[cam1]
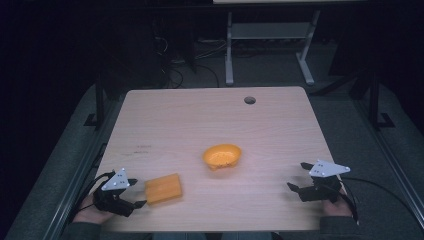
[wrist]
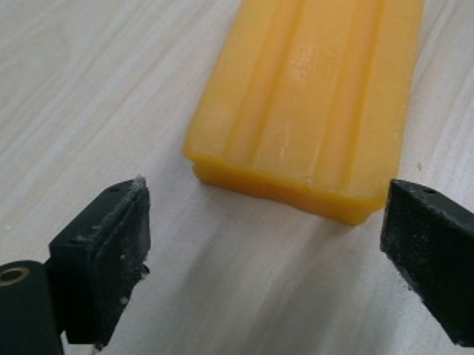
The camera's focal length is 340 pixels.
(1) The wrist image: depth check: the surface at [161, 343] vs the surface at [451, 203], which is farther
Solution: the surface at [161, 343]
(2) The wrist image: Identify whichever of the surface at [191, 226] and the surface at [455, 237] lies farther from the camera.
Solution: the surface at [191, 226]
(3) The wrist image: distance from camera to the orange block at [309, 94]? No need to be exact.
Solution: around 12 cm
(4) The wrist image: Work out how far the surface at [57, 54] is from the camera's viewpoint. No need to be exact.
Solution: around 17 cm
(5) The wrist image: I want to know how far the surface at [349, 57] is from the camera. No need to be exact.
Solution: around 12 cm
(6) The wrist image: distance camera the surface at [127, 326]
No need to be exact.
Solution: around 12 cm
